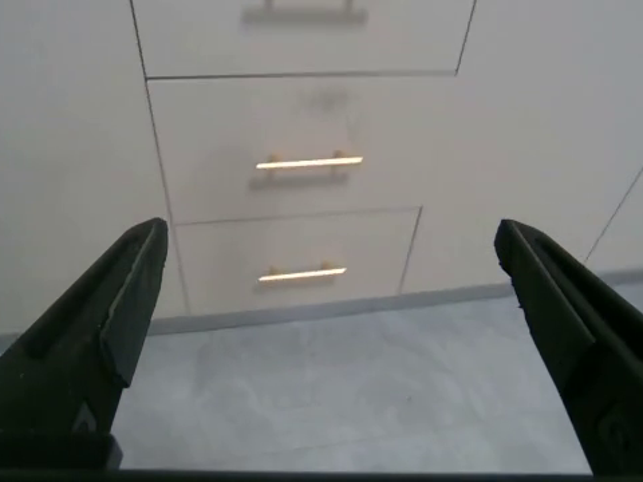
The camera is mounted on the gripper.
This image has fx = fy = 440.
depth of the surface at (339, 415)	81.1 centimetres.
camera depth of the surface at (549, 130)	71.7 centimetres.
sensor-to-surface at (604, 24) distance	61.1 centimetres.
less depth (the surface at (616, 437) vs the surface at (565, 32))	The surface at (616, 437).
3D distance between the surface at (324, 55) and the surface at (417, 168)	24.5 centimetres.
distance from camera to the surface at (324, 55)	55.6 centimetres.
the surface at (417, 168) distance to camera	71.0 centimetres.
